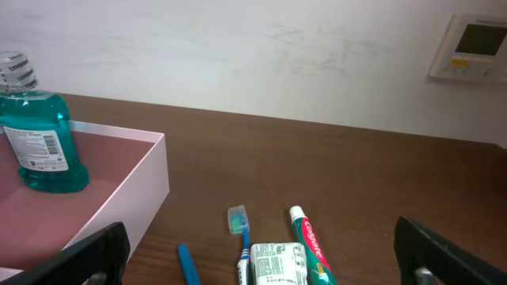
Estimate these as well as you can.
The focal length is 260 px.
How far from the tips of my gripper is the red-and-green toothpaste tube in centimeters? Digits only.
20
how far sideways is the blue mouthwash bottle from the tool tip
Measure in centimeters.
left: 24
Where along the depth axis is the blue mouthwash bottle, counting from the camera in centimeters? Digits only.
28
